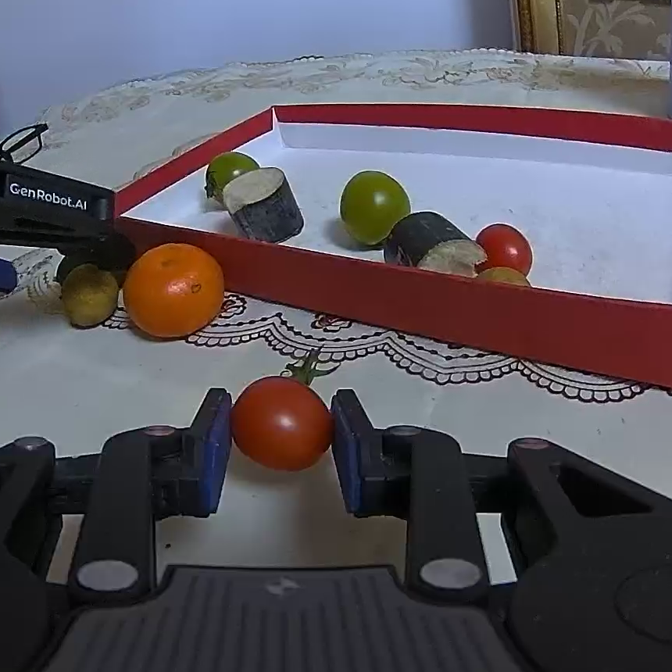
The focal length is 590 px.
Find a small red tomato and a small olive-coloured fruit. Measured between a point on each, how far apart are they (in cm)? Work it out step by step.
Small red tomato: at (280, 421), depth: about 13.0 cm
Small olive-coloured fruit: at (89, 291), depth: about 27.1 cm
Difference in the image plane: about 9.4 cm
Depth difference = 27.1 - 13.0 = 14.1 cm
Straight-line distance = sqrt(difference in the image plane^2 + depth difference^2) = sqrt(9.4^2 + 14.1^2) = 16.9 cm
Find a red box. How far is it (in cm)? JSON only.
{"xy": [623, 206], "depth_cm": 27.4}
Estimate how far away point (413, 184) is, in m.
0.35
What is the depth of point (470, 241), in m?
0.22
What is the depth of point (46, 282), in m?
0.33
